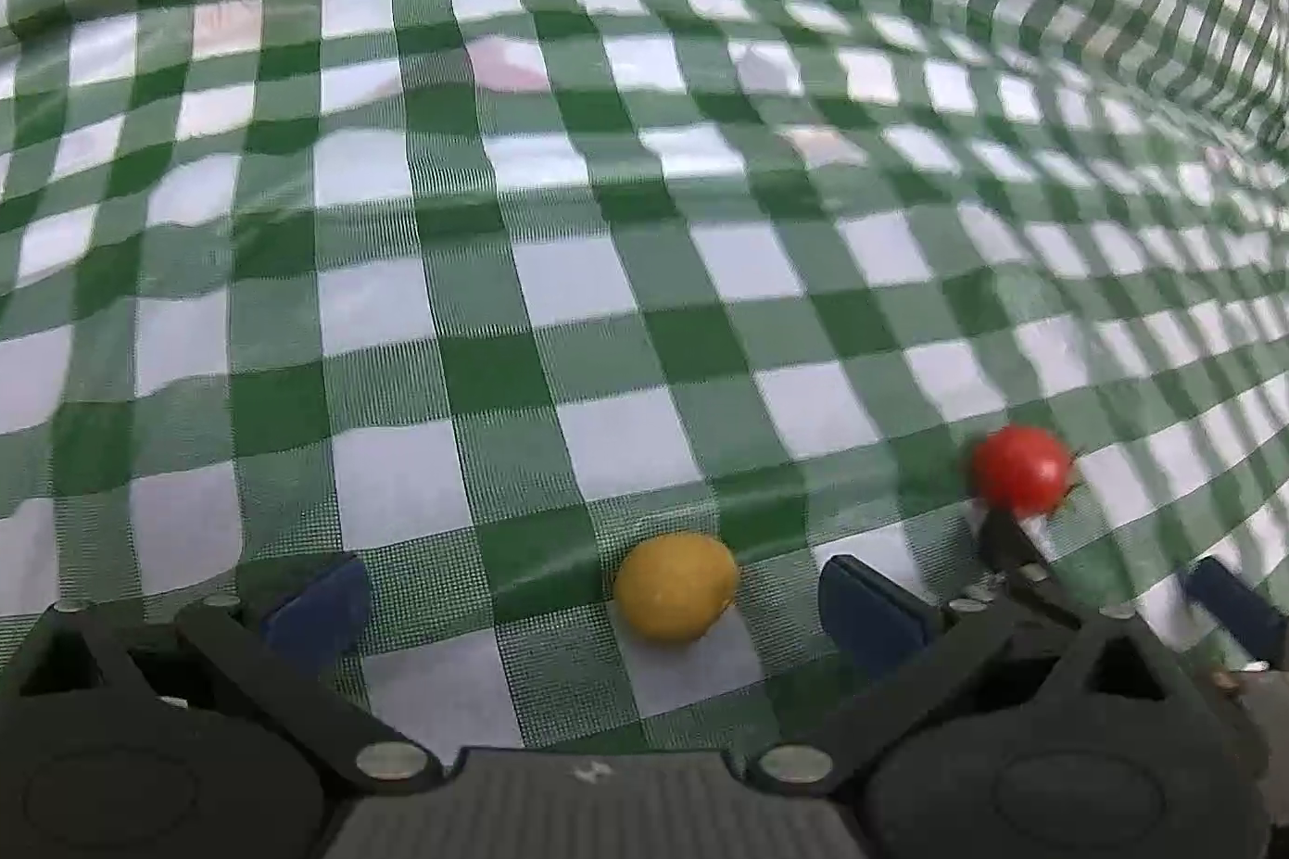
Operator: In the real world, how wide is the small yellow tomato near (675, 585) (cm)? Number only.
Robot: 3.0
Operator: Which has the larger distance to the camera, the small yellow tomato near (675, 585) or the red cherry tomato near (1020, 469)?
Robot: red cherry tomato
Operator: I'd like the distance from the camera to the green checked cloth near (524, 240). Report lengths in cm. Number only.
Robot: 21.6
